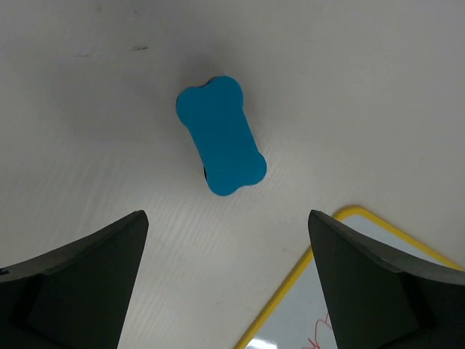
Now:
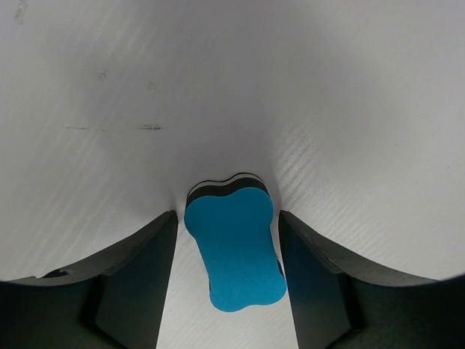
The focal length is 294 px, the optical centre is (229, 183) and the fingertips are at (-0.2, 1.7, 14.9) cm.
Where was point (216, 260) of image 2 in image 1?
[207, 145]
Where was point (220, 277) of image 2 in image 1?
[212, 161]
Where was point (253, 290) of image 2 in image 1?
[241, 170]
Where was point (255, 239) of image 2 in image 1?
[234, 122]
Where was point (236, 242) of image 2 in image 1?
[221, 125]
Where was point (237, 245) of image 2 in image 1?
[222, 128]
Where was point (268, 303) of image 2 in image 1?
[255, 181]
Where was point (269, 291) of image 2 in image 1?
[254, 170]
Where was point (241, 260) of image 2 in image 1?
[227, 142]
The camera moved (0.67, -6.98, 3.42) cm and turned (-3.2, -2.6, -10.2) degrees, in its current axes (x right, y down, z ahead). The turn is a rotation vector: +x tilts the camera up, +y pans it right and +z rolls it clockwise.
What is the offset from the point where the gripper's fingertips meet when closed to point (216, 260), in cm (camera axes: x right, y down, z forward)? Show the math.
Match in image 1: (207, 145)
Lens distortion: small
Without the rotation = (207, 145) rotated by (3.2, 2.6, 10.2) degrees = (229, 126)
Shift in y = 126 − 260 = -134 px
Pixels from centre = 126 − 183 = -57 px
Depth = (focal length × move down − pixels from centre × move ahead) / shift = (294 × (-6.98) − (-57) × 3.42) / (-134) = (-2052.12 − (-194.94)) / (-134) = -1857.18 / (-134) = 13.9 cm
Right of the camera = (x − centre x) × depth / focal length = (216 − 229) × 13.9 / 294 = -0.6 cm
Down from the camera = (y − centre y) × depth / focal length = (260 − 183) × 13.9 / 294 = 3.6 cm
From the fingertips = (right, down, depth) − fingertips = (-0.6, 3.6, 13.9) − (-0.2, 1.7, 14.9) = (-0.4, 1.9, -1.0) cm
Between the fingers? yes
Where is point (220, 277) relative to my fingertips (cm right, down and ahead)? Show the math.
Match in image 1: (212, 161)
Lens distortion: small
Without the rotation = (212, 161) rotated by (3.2, 2.6, 10.2) degrees = (231, 143)
Shift in y = 143 − 277 = -134 px
Pixels from centre = 143 − 183 = -40 px
Depth = (focal length × move down − pixels from centre × move ahead) / shift = (294 × (-6.98) − (-40) × 3.42) / (-134) = (-2052.12 − (-136.8)) / (-134) = -1915.32 / (-134) = 14.3 cm
Right of the camera = (x − centre x) × depth / focal length = (220 − 229) × 14.3 / 294 = -0.4 cm
Down from the camera = (y − centre y) × depth / focal length = (277 − 183) × 14.3 / 294 = 4.6 cm
From the fingertips = (right, down, depth) − fingertips = (-0.4, 4.6, 14.3) − (-0.2, 1.7, 14.9) = (-0.2, 2.9, -0.6) cm
Between the fingers? maybe
